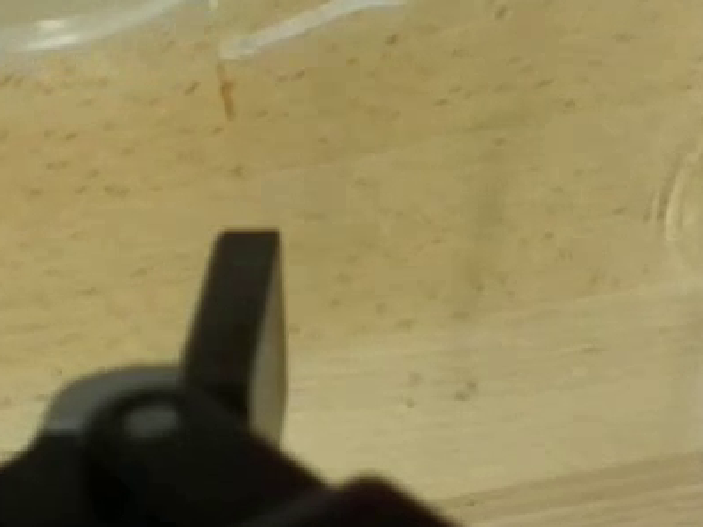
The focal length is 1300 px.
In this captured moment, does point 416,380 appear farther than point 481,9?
Yes

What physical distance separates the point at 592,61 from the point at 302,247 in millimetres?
78

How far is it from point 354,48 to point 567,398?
96 millimetres

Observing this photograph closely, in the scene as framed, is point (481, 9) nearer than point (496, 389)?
Yes

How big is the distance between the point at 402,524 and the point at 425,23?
20.2 cm

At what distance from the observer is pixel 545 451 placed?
31.0 centimetres

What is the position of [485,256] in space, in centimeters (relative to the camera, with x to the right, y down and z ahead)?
(3.1, -0.2, 29.7)

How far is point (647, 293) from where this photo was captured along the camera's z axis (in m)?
0.298

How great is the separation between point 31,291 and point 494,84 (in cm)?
11.6

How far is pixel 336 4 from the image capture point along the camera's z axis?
0.925 ft

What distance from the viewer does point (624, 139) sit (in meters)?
0.288

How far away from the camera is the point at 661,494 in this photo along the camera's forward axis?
312 mm

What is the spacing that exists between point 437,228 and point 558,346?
41 millimetres

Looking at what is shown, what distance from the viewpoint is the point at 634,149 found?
28.8 centimetres

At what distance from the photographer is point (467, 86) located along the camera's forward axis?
0.937 ft

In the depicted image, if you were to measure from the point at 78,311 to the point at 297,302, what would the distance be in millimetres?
50

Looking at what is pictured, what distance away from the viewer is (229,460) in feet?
0.356

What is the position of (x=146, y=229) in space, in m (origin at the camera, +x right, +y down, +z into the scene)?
(-0.046, -0.008, 0.298)

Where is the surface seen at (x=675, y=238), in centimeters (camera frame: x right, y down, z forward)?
(7.5, -0.6, 29.4)

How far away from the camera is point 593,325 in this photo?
300 mm
